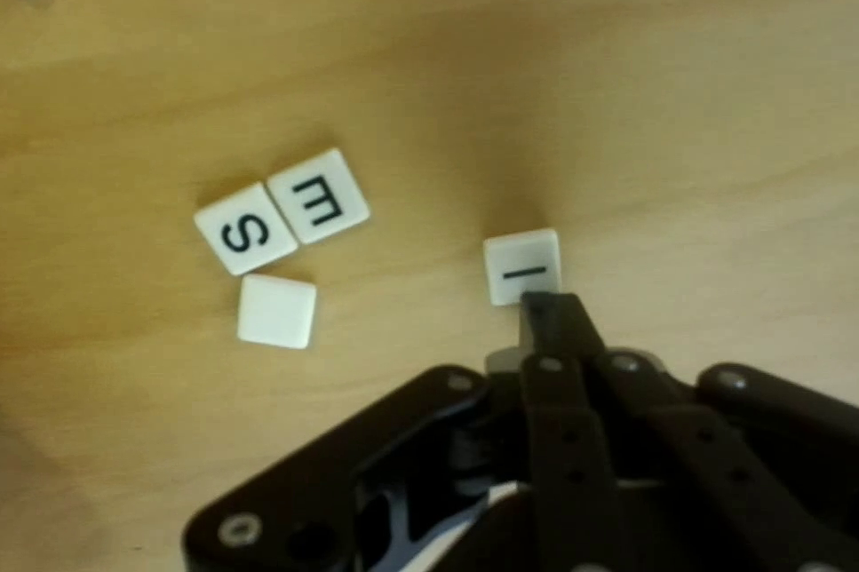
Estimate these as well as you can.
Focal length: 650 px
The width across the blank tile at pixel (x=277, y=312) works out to 1.9 cm.
